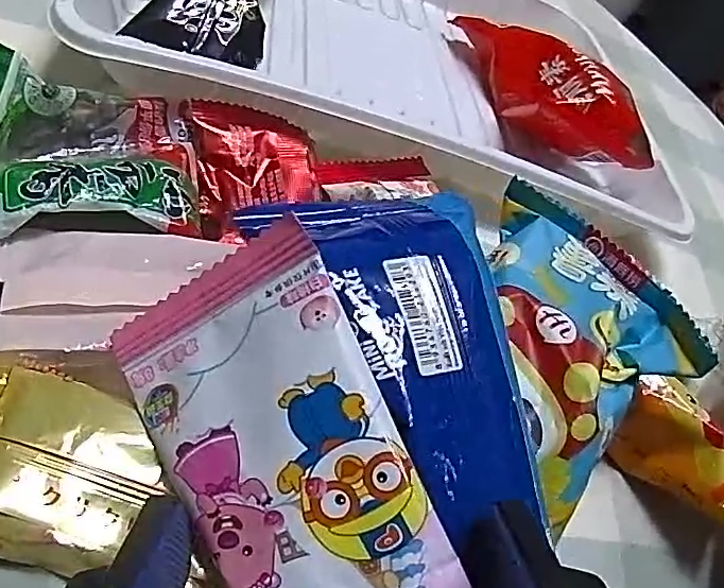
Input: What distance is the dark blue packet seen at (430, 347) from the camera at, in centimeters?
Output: 13.7 cm
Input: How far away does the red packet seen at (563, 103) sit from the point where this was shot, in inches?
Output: 11.9 in
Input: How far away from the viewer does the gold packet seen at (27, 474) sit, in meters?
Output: 0.125 m
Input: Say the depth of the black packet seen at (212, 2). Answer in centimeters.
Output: 24.1 cm
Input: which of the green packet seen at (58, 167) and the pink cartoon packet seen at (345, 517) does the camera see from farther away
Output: the green packet
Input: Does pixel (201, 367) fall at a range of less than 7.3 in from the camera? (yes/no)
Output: yes
